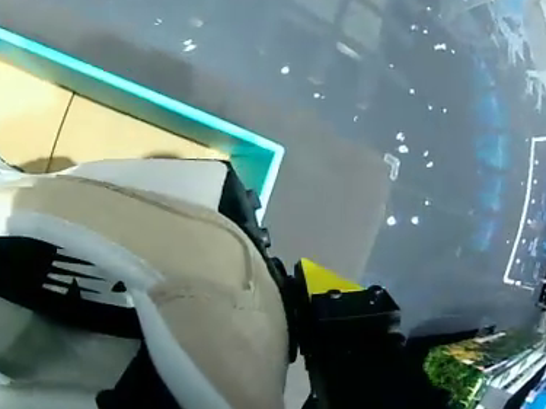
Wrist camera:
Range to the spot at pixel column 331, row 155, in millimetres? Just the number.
454
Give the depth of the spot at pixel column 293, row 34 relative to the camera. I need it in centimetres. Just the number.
39.8
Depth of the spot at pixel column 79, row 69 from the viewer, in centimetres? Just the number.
18.7
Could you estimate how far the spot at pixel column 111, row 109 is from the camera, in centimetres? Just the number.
31.3
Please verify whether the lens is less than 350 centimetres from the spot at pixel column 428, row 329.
yep
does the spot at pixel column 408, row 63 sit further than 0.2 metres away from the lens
yep
